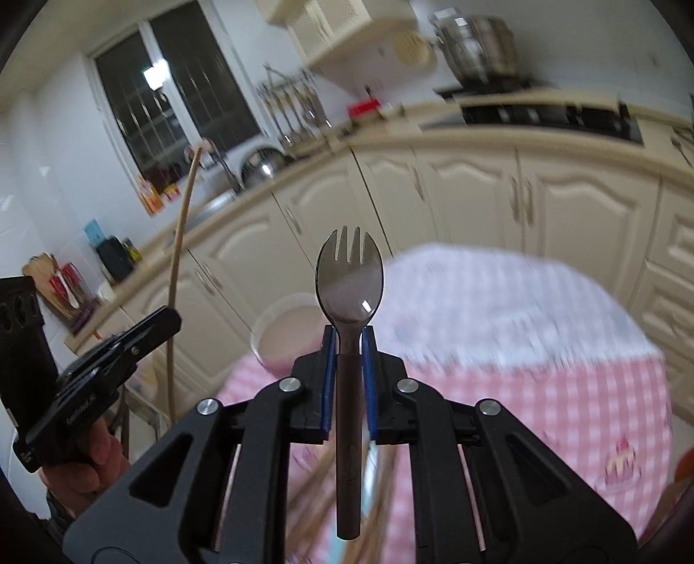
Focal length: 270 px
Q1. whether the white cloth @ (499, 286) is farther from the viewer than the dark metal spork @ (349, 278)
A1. Yes

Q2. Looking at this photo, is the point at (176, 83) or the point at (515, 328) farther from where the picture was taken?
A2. The point at (176, 83)

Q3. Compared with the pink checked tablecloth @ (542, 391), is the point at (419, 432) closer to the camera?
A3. Yes

